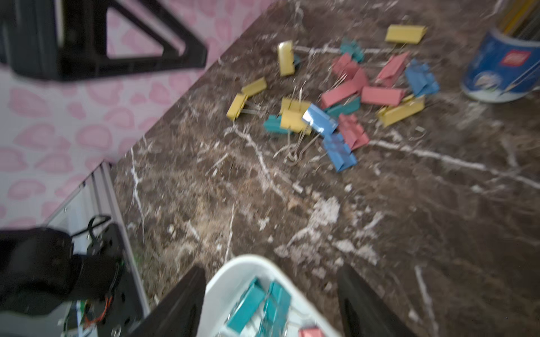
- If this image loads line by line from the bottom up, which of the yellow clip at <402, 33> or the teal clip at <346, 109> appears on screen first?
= the teal clip
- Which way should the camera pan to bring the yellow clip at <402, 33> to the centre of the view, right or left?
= right
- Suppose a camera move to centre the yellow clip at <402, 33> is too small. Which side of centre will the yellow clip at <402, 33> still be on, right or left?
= right
